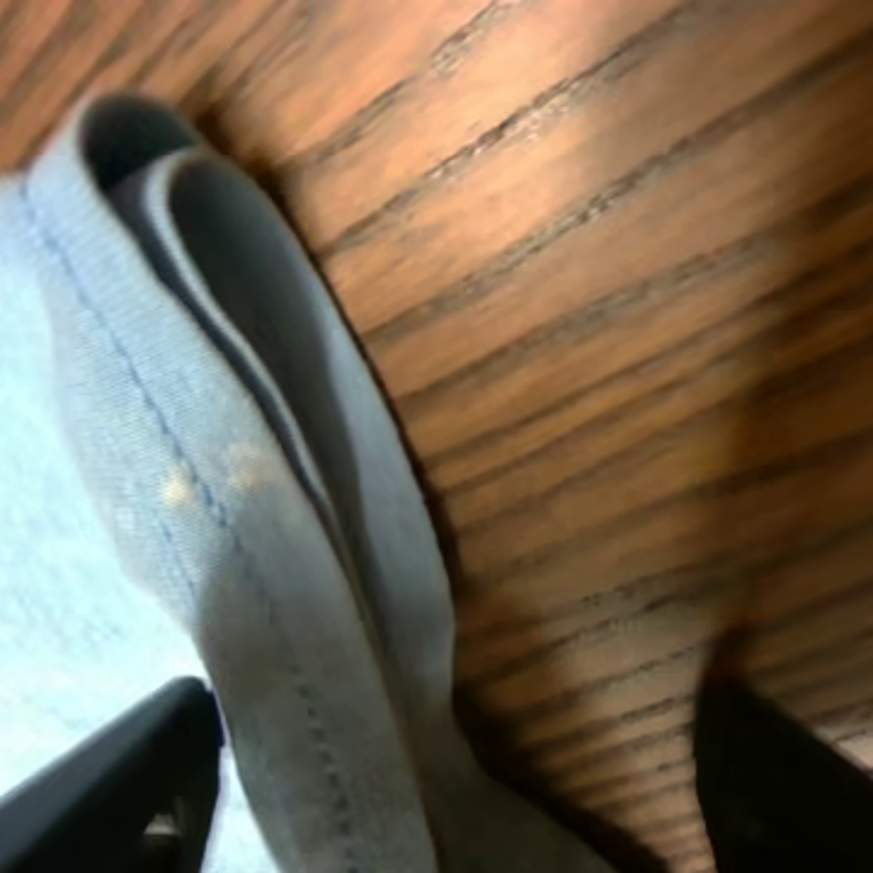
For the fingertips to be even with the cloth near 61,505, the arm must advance 0.019 metres.
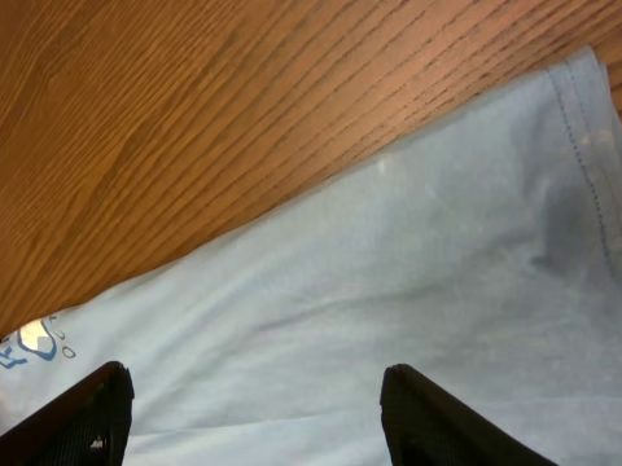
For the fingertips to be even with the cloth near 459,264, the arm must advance 0.122 metres.
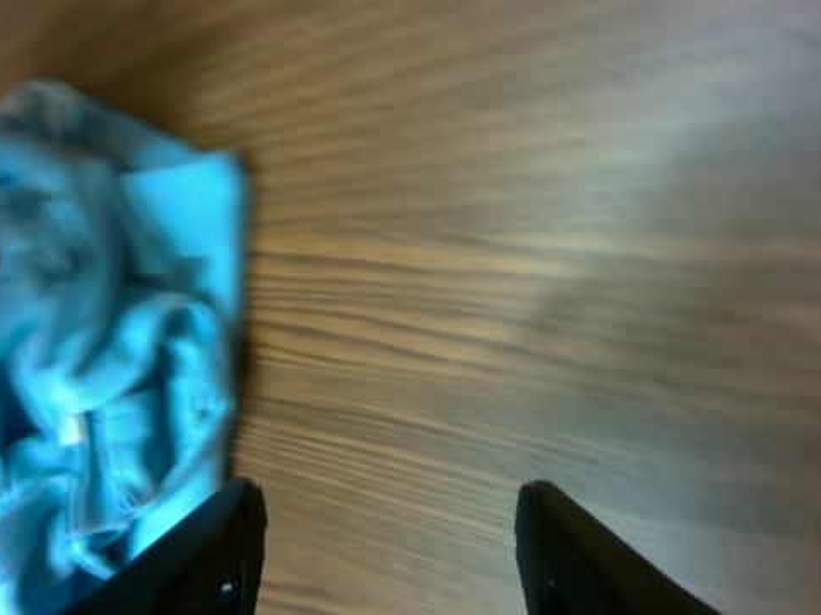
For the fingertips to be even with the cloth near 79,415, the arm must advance 0.121 metres.
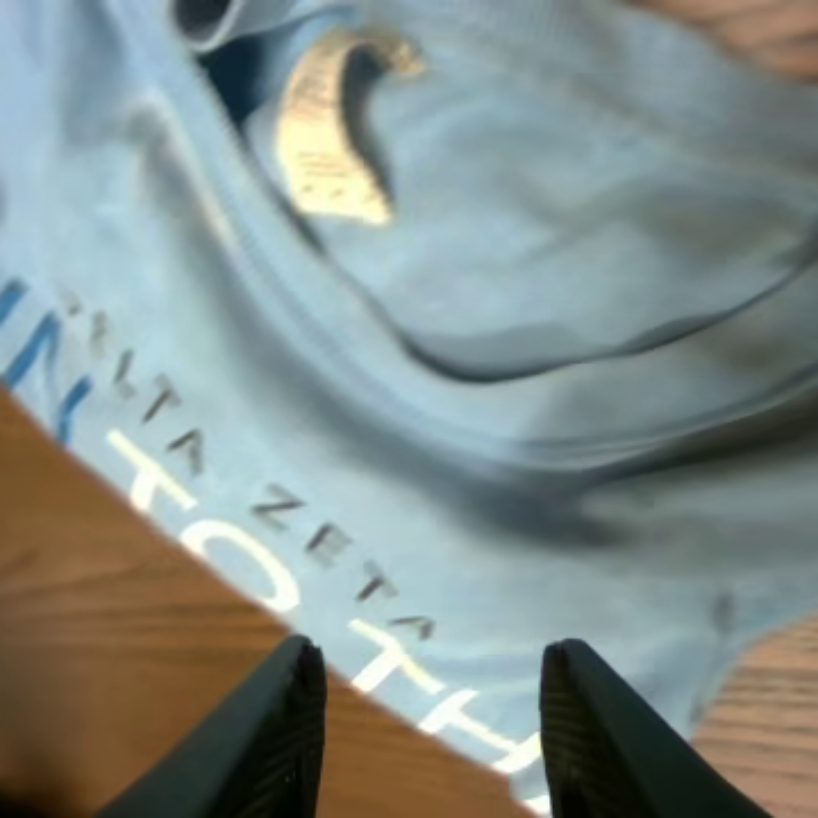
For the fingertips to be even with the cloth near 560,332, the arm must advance 0.093 metres.
